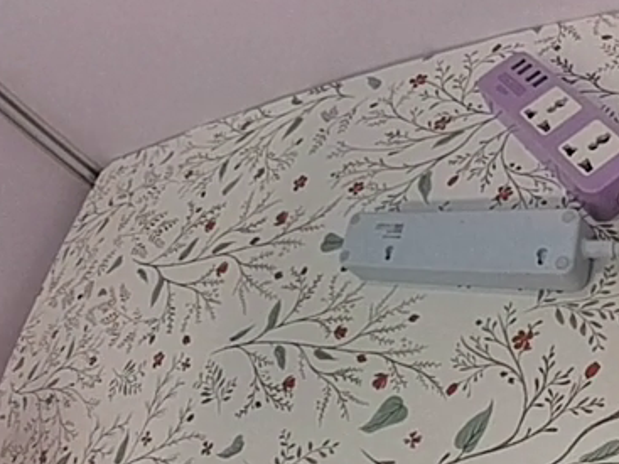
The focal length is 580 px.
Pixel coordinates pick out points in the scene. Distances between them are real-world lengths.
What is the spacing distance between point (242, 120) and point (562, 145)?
0.44 meters

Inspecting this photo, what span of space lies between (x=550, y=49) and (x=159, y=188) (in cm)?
50.1

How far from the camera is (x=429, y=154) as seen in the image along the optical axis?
453 millimetres

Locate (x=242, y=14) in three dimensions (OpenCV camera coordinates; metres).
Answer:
(-0.074, -0.225, 0.569)

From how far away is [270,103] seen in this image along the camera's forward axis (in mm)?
669

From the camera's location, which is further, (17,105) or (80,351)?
(17,105)

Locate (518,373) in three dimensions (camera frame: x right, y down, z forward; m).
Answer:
(0.117, 0.080, 0.301)

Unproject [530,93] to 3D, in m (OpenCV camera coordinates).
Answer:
(0.153, -0.099, 0.376)

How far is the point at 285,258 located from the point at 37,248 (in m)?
0.58

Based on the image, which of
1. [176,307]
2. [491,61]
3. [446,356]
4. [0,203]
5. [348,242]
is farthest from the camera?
[0,203]

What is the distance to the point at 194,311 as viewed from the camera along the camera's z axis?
1.728ft

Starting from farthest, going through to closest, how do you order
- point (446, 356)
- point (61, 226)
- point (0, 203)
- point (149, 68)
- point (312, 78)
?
point (61, 226)
point (0, 203)
point (149, 68)
point (312, 78)
point (446, 356)

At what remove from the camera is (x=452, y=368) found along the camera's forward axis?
33.1 centimetres

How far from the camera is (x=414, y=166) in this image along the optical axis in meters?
0.46

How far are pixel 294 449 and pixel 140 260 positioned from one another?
35.8cm

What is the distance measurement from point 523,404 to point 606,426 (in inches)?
1.96

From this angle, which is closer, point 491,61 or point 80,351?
point 491,61

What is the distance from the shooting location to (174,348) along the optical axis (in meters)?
0.52

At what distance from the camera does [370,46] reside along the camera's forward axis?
1.821 feet

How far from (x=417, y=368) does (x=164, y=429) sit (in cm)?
24.0

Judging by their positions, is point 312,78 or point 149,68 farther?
point 149,68

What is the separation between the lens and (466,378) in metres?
0.32

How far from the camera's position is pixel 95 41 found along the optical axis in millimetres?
670
